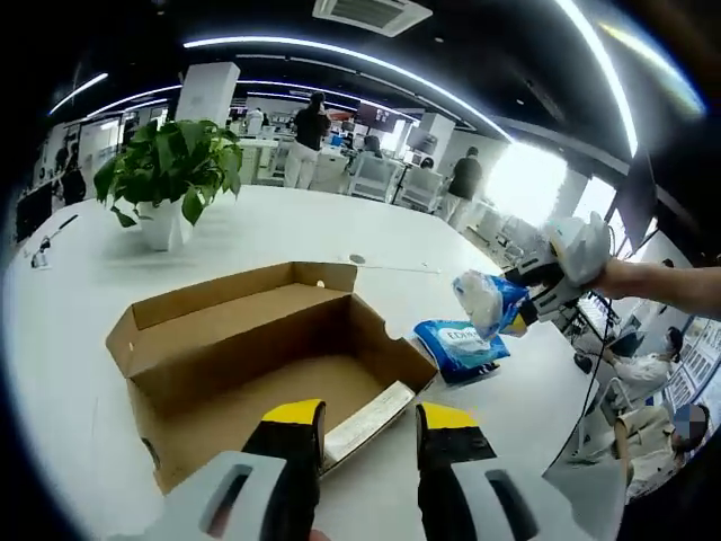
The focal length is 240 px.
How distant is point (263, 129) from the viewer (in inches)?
144.39

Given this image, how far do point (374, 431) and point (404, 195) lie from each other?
10.880 ft

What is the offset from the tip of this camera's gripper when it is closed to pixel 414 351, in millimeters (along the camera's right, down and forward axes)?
(52, 16, 141)

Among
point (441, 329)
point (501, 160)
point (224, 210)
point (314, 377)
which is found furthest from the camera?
point (501, 160)

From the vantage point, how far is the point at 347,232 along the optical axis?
69.6 centimetres

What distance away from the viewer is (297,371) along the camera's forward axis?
289mm

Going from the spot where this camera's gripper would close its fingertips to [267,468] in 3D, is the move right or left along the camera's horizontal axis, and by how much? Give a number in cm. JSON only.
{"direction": "left", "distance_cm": 2.5}

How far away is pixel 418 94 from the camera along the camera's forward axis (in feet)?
11.821

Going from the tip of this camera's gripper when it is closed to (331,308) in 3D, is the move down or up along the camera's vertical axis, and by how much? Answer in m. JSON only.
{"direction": "up", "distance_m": 0.031}

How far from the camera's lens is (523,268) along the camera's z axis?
11.10 inches

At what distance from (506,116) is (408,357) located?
16.478ft

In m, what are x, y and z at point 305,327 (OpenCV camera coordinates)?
(-0.080, 0.042, 0.282)

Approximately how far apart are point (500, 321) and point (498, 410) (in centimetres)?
19.2

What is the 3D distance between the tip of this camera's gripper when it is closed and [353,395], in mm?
182

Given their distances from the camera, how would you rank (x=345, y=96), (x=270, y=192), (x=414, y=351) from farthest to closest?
(x=345, y=96), (x=270, y=192), (x=414, y=351)

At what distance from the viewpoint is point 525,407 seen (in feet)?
1.124

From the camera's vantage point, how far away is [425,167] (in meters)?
2.890

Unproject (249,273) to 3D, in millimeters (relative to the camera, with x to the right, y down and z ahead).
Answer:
(-194, -32, 343)

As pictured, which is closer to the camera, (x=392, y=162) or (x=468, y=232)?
(x=392, y=162)

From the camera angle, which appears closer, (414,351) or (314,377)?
(414,351)

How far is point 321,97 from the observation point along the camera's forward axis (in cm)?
183.7

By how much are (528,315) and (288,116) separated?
20.967ft

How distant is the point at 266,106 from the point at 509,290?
673.4 cm

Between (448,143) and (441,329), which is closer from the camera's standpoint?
(441,329)

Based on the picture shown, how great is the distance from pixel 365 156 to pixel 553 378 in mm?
2613

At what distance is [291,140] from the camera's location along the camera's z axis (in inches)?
85.22

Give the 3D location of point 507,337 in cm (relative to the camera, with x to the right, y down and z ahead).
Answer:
(33.6, 11.0, 51.1)
